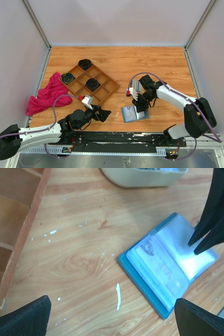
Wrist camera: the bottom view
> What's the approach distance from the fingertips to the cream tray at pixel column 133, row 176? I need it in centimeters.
23.1 cm
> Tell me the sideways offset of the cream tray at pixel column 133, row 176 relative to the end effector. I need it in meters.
right 0.024 m
